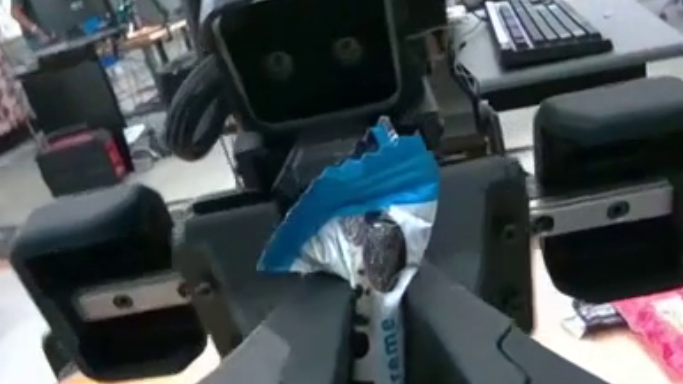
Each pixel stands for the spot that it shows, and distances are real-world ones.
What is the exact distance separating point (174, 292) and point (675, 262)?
14.1 cm

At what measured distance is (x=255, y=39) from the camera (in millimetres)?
140

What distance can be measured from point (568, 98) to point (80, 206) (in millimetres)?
134

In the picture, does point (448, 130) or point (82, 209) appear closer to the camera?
point (82, 209)

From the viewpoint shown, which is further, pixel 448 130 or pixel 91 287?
pixel 448 130

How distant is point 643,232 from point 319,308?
0.130 m

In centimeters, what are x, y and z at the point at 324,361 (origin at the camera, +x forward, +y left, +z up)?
(6.7, 0.2, -2.0)

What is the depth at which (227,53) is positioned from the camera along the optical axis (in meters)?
0.143

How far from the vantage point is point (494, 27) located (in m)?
1.054

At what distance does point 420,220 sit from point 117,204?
0.094m

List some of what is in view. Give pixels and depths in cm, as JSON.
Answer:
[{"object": "blue-and-white candy bar", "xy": [367, 234], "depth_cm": 8.9}]

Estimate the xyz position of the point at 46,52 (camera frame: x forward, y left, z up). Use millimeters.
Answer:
(4311, 2289, 1086)

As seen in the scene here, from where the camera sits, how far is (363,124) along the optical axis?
0.165 meters

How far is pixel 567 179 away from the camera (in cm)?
16.0

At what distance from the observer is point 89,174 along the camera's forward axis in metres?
4.095

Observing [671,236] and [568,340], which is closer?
[671,236]

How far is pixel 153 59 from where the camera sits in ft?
17.376

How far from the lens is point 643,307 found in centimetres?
43.9
